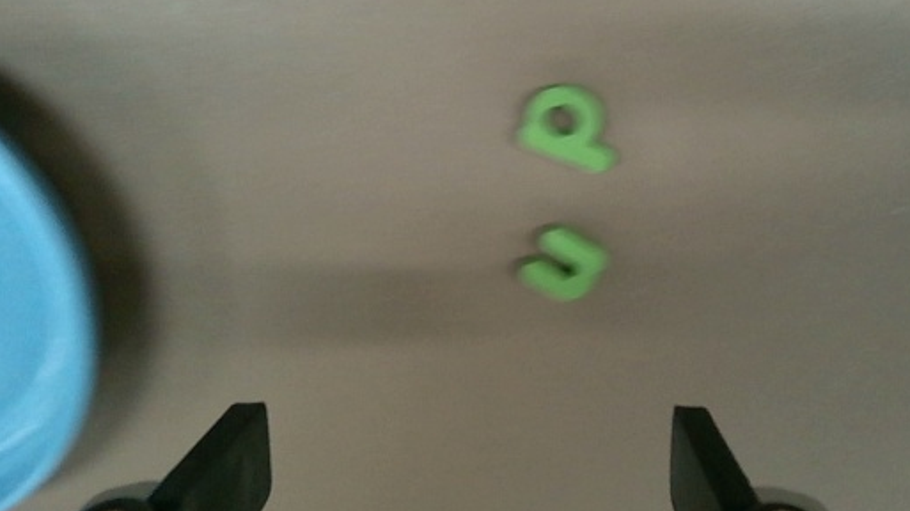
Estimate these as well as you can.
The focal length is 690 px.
Figure out the distance from the fingertips to the sky blue plate seen at [2, 320]. In metres, please.
approx. 0.206m

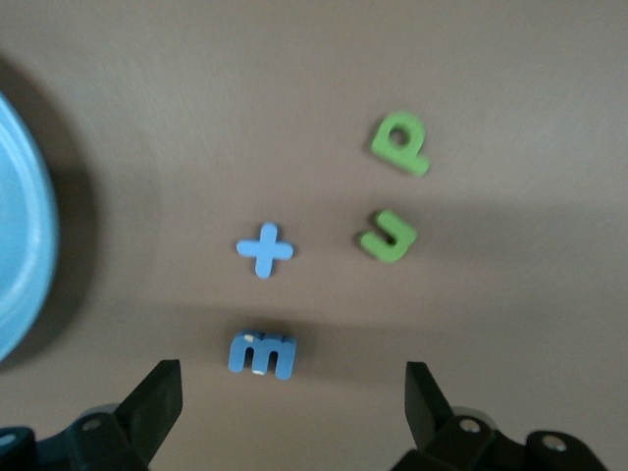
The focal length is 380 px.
Figure out the distance from the fingertips to the chunky little letters seen at [397, 144]. In metres, please.
approx. 0.130m

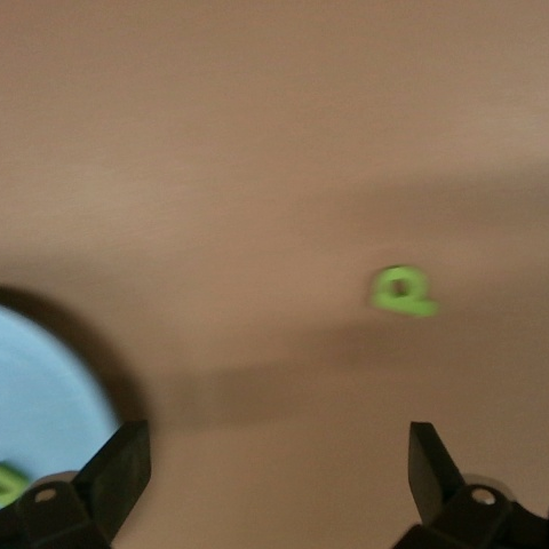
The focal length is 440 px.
Figure out the distance from the fingertips to the green letter seen at [403, 292]. In metres, please.
approx. 0.119m

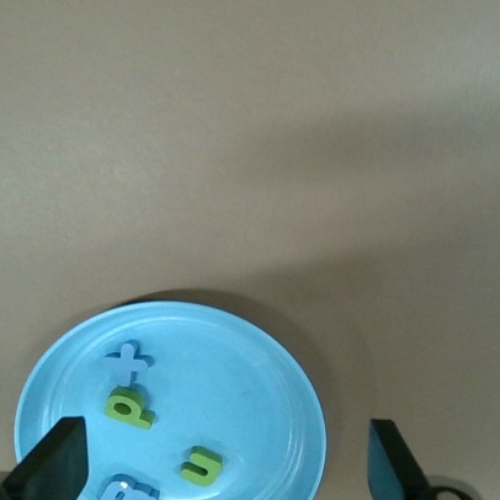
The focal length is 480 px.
Figure out the distance from the fingertips to the blue plus seen at [128, 361]. In metres, please.
approx. 0.160m

